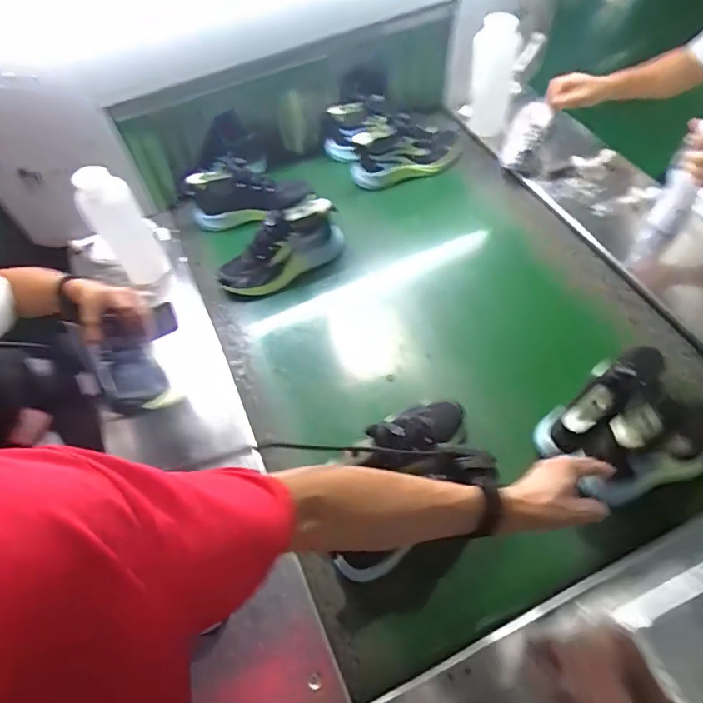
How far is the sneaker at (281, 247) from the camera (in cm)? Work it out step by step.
Edge pixels: (217, 275), (336, 210)
Real size parallel to the image plane: about 28.2 cm
Size in the image = sqrt((336 - 217)^2 + (275 - 210)^2) = 136 px
Focal length: about 490 px
Distance = focal length * real size / size in the image = 490 * 28.2 / 136 = 101.6 cm
